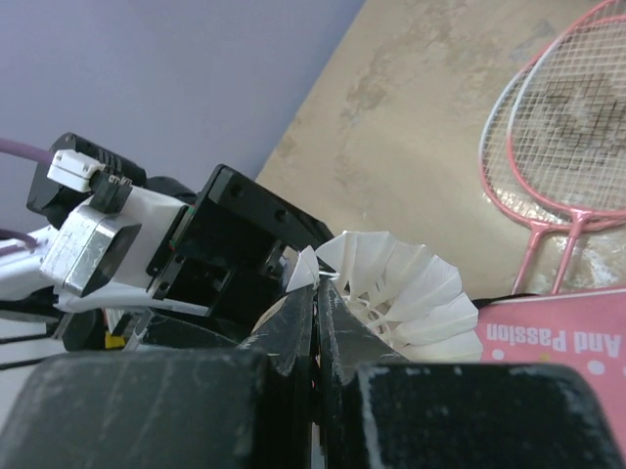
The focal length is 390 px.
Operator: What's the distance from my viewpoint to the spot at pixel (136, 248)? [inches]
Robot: 9.1 in
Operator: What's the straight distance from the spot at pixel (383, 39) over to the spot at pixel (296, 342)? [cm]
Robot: 67.1 cm
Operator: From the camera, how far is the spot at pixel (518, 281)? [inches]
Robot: 15.6 in
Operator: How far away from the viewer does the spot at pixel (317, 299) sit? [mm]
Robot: 119 mm
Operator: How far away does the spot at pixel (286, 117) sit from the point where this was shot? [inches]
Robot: 30.4 in
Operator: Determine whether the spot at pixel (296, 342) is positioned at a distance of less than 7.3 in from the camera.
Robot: Yes
